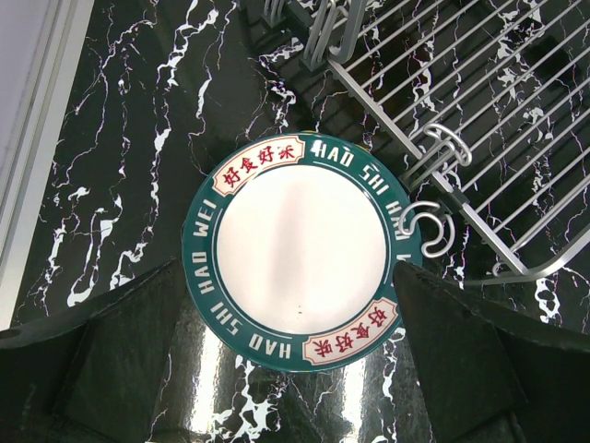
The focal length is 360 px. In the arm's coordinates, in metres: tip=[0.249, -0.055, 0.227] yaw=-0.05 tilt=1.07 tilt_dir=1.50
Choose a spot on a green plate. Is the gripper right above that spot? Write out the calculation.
Green plate: at (293, 242)
Spot straight below the gripper: (287, 286)
Gap right in the picture ≈ 0.004 m
Gap up in the picture ≈ 0.039 m
Picture right, in the arm's axes = (cos(yaw), sin(yaw)) = (cos(-0.05), sin(-0.05)) = (0.999, -0.050)
Picture up, in the arm's axes = (-sin(yaw), cos(yaw)) = (0.050, 0.999)
Move = gap right · picture right + gap up · picture up = 0.004 · (0.999, -0.050) + 0.039 · (0.050, 0.999) = (0.006, 0.039) m
New position = tip + move = (0.249, -0.055) + (0.006, 0.039) = (0.255, -0.016) m
Length of the move = √(0.006² + 0.039²) = 0.039 m
Lined up (within 0.02 m)? 0.039 ≥ 0.02, so no
